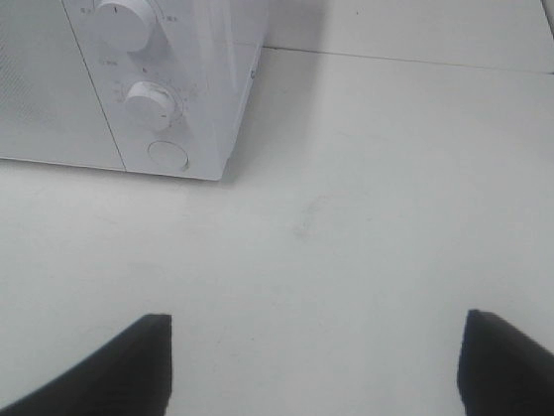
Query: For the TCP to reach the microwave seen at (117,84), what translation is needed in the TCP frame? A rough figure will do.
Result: The microwave seen at (117,84) is 15 centimetres to the left, 3 centimetres up and 31 centimetres forward.
